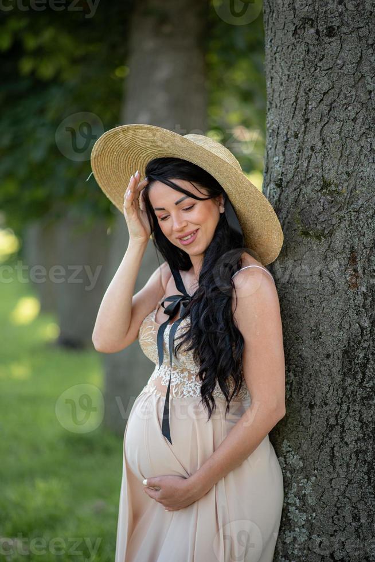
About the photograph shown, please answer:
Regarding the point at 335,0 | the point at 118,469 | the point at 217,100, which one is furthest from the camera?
the point at 217,100

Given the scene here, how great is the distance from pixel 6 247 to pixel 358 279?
26511 millimetres

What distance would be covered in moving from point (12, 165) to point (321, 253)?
4.68 meters

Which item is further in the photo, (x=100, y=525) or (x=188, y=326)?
(x=100, y=525)

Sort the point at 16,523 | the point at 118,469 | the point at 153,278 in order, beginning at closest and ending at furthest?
the point at 153,278, the point at 16,523, the point at 118,469

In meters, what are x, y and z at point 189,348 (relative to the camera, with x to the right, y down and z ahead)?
(0.01, 0.24, 2.06)

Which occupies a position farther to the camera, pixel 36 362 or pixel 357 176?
pixel 36 362

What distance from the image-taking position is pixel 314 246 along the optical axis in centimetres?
209

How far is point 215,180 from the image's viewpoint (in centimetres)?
221

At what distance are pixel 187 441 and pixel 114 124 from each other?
180 inches

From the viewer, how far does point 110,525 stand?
12.1ft

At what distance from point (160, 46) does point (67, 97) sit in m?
1.01

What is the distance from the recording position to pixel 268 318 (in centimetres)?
192

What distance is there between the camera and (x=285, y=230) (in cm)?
217

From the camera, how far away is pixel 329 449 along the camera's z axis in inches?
81.4

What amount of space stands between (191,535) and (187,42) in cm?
445

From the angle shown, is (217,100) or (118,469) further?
(217,100)

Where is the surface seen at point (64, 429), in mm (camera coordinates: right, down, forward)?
(-1314, 1583, 6109)

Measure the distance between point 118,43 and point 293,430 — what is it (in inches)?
183

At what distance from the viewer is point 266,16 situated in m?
2.25

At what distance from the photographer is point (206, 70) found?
5.45 metres

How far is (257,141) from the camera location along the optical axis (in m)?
5.97

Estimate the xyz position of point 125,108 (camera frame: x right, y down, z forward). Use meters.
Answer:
(-0.58, -1.61, 5.34)
